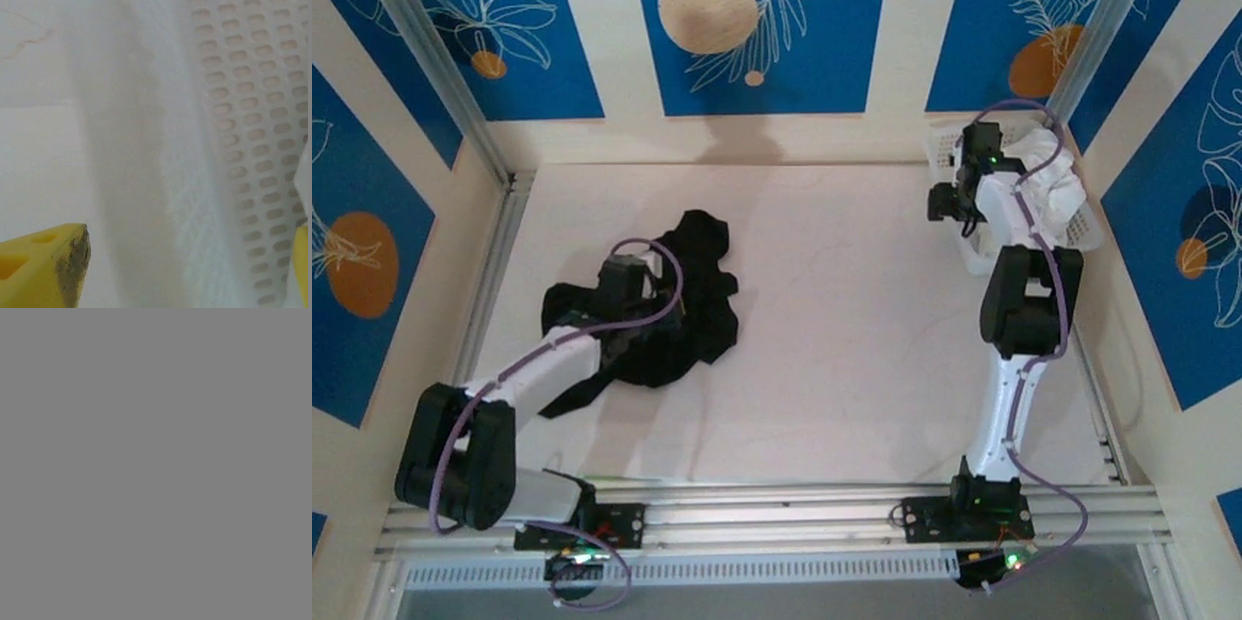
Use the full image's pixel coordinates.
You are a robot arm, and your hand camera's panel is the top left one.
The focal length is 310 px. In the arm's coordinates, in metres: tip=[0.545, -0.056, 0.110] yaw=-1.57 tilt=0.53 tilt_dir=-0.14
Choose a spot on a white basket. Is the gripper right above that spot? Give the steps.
White basket: pixel (251, 99)
Where the gripper would land: (178, 195)
Gap right in the picture ≈ 0.042 m
Gap up in the picture ≈ 0.058 m
Picture right, in the arm's axes = (cos(yaw), sin(yaw)) = (cos(-1.57), sin(-1.57)) = (0.001, -1.000)
Picture up, in the arm's axes = (-sin(yaw), cos(yaw)) = (1.000, 0.001)
Move = gap right × picture right + gap up × picture up = 0.042 × (0.001, -1.000) + 0.058 × (1.000, 0.001) = (0.058, -0.042) m
Goal = tip + move = (0.545, -0.056) + (0.058, -0.042) = (0.603, -0.098) m
Length of the move = √(0.058² + (-0.042)²) = 0.072 m
Lined up (within 0.02 m)? 0.072 ≥ 0.02, so no
